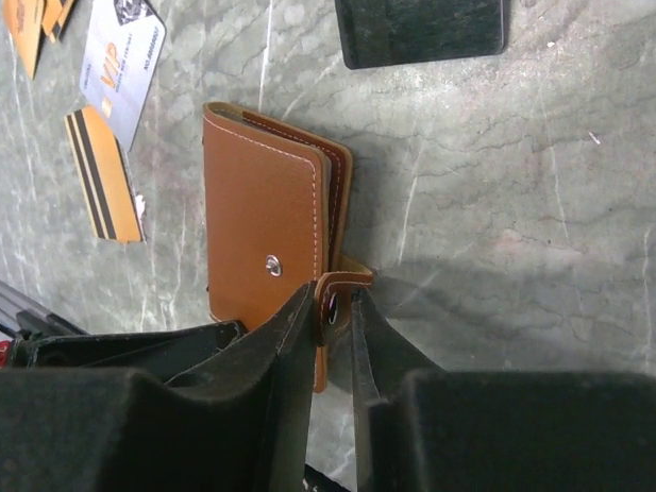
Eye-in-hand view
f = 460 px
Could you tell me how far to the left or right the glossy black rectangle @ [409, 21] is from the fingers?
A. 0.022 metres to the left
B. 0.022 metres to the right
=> B
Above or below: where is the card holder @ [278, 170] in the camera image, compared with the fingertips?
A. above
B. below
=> A
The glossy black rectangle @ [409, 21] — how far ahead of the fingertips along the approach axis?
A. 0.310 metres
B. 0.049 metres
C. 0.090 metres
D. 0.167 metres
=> B
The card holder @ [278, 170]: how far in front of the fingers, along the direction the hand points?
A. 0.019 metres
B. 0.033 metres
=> B
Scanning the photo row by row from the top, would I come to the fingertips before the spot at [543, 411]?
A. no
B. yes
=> B
